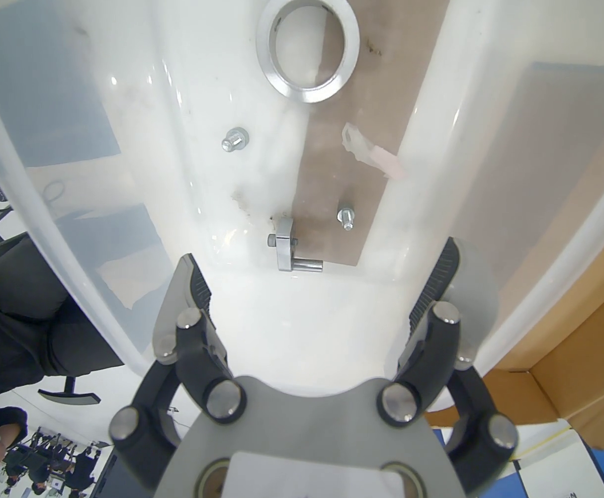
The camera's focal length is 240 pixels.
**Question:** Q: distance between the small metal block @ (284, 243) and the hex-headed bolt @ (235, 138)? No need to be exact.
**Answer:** 7 centimetres.

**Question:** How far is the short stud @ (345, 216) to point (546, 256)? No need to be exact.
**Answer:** 11 centimetres.

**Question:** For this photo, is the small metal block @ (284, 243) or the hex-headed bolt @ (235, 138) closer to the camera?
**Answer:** The hex-headed bolt.

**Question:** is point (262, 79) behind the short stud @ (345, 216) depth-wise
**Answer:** No.

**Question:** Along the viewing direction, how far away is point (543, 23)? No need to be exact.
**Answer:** 10 centimetres.

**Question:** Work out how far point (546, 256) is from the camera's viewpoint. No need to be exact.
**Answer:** 8 centimetres.

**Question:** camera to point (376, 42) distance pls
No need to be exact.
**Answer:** 11 centimetres.

